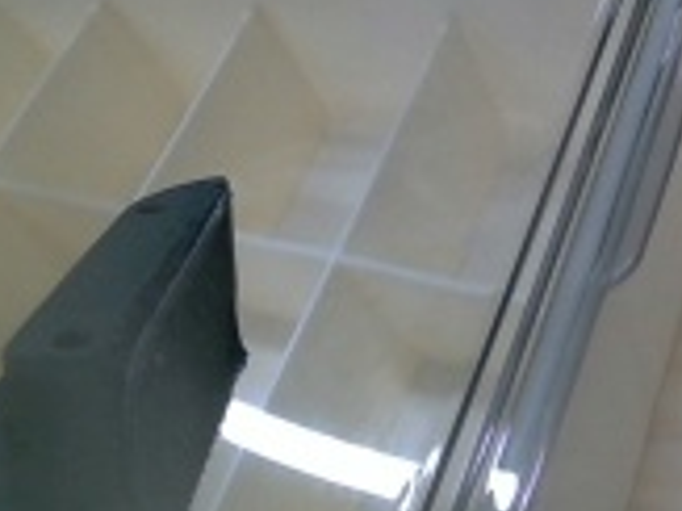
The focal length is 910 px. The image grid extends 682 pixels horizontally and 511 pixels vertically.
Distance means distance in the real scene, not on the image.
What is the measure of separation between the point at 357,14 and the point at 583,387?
4.38 inches

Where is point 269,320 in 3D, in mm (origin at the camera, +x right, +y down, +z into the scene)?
(-17, 16, 230)

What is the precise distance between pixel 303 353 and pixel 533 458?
6.7 centimetres

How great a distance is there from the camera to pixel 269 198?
247mm

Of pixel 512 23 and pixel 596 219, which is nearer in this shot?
pixel 596 219

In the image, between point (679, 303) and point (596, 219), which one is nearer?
point (596, 219)

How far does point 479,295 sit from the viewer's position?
6.34 inches

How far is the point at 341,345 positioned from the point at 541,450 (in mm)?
72

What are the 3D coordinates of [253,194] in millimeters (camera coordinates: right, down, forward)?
(-22, -16, 242)

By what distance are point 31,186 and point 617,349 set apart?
14.9cm

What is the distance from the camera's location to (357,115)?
0.805 feet

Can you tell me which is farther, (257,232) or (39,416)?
(257,232)

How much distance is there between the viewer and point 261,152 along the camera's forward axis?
0.788 ft

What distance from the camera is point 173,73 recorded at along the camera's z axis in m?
0.275

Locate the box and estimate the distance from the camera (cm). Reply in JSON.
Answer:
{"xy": [177, 35], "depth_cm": 25.6}

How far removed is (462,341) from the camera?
189mm

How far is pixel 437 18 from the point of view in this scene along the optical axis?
0.200 meters

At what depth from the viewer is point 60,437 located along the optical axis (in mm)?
73
